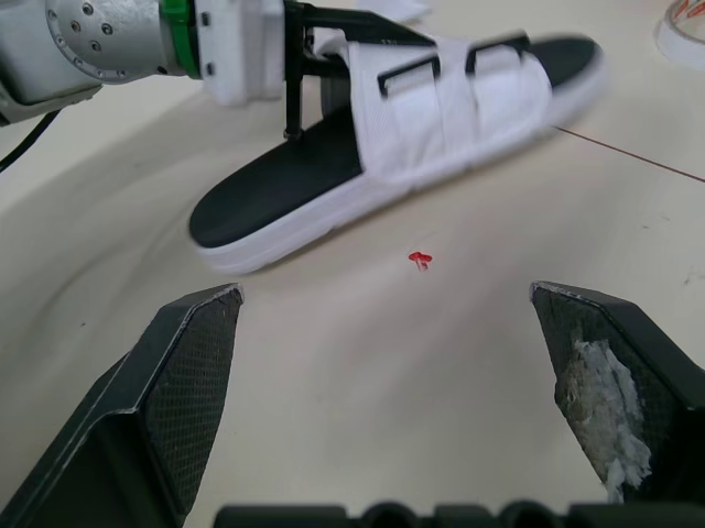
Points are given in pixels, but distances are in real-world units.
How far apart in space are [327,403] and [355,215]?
10.8 cm

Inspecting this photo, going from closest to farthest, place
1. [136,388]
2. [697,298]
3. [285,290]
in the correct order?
1. [136,388]
2. [697,298]
3. [285,290]

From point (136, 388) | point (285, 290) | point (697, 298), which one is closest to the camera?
point (136, 388)

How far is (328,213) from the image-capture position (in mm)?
246

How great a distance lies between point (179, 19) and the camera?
0.695ft

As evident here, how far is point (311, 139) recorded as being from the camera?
272mm

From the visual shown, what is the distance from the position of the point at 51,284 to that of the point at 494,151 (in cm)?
31.7

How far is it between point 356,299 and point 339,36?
0.144 metres

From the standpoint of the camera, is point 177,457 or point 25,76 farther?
point 25,76

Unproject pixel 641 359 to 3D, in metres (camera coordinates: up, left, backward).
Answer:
(-0.014, -0.044, -0.065)

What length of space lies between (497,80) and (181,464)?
229 millimetres

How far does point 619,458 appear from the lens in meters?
0.070

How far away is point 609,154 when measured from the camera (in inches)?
9.85

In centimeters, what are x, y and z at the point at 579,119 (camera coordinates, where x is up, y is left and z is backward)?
(9.6, -14.6, -27.3)

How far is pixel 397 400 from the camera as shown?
194 millimetres

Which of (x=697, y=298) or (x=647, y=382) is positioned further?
(x=697, y=298)

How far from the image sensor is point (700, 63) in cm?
28.1

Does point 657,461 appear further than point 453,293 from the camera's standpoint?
No

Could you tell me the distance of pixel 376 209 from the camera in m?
0.266

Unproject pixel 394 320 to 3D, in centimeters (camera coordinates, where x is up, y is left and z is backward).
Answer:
(-2.6, -2.2, -22.0)

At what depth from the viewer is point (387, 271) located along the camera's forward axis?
240 millimetres

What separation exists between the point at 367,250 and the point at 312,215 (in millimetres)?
38

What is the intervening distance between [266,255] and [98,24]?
5.66 inches
